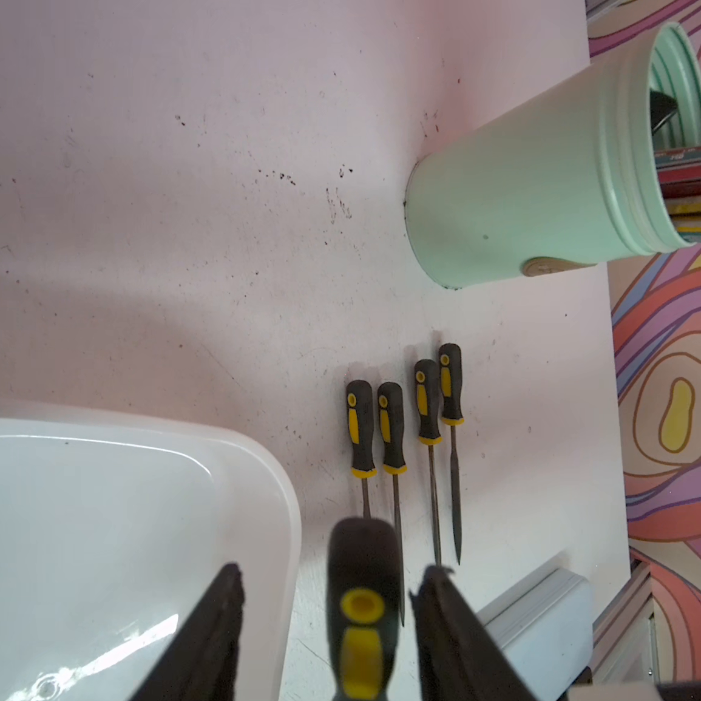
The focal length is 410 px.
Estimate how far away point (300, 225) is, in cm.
26.5
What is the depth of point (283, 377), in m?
0.26
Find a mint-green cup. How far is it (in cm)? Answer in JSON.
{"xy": [539, 195], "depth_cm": 23.6}
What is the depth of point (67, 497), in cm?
18.9
